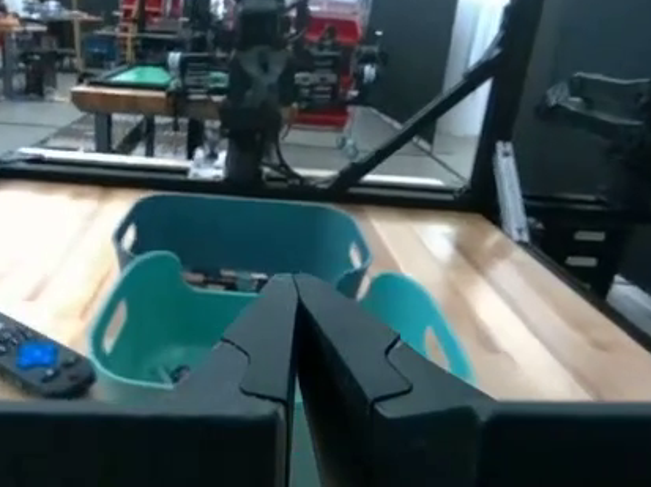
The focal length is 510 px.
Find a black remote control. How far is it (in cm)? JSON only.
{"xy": [30, 358], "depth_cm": 34.7}
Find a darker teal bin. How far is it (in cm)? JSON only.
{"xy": [234, 237], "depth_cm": 51.0}
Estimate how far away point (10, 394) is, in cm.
34.2
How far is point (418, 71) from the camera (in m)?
4.499
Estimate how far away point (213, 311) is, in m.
0.395
